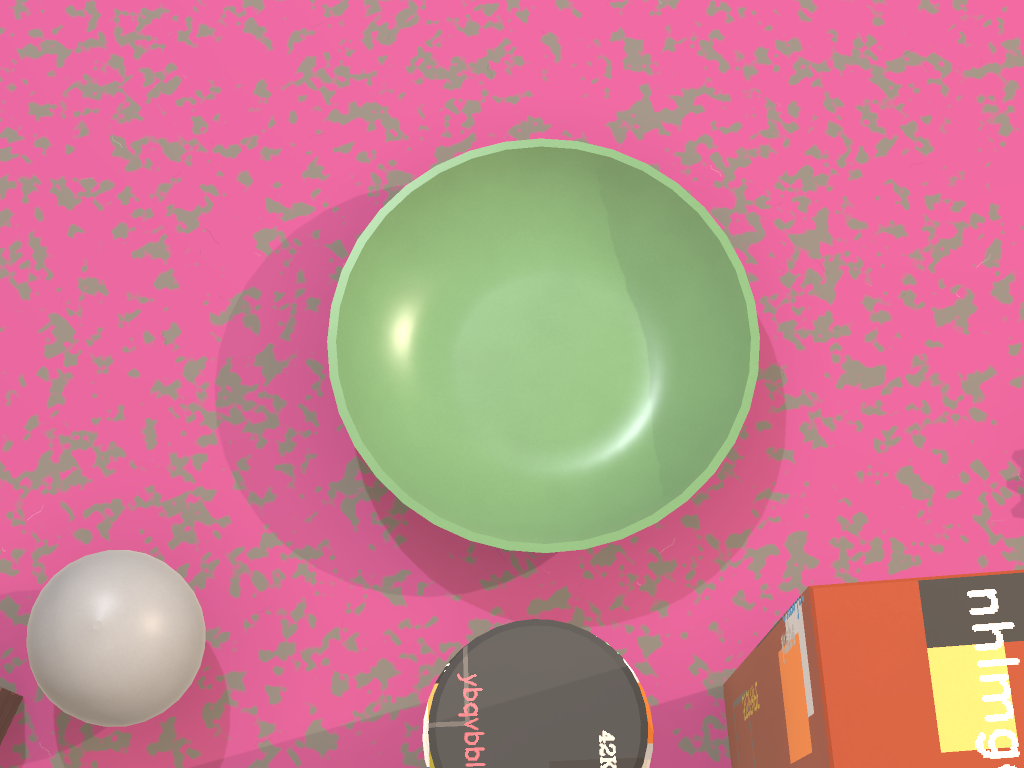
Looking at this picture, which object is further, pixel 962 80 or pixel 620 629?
pixel 962 80

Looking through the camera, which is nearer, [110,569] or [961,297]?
[110,569]

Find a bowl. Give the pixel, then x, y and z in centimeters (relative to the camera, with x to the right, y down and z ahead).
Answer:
[543, 345], at (1.1, -1.3, 66.0)

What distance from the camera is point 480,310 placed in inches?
26.13

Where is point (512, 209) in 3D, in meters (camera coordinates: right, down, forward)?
(0.000, -0.062, 0.666)

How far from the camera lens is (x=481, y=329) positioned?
2.172 ft

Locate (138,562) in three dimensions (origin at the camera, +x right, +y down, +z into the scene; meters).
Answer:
(-0.119, 0.057, 0.600)

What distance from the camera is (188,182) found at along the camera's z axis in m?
0.682

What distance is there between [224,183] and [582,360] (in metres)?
0.146

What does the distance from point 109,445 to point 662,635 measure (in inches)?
7.96

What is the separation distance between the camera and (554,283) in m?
0.666

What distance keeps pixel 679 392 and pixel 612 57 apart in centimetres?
13.2

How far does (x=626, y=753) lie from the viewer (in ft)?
1.578

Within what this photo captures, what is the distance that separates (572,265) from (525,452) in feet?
0.230

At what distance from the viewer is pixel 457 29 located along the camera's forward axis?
2.288ft

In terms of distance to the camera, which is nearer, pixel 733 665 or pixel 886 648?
pixel 886 648

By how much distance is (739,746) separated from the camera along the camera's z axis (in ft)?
1.958

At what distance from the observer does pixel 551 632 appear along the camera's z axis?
1.606 ft
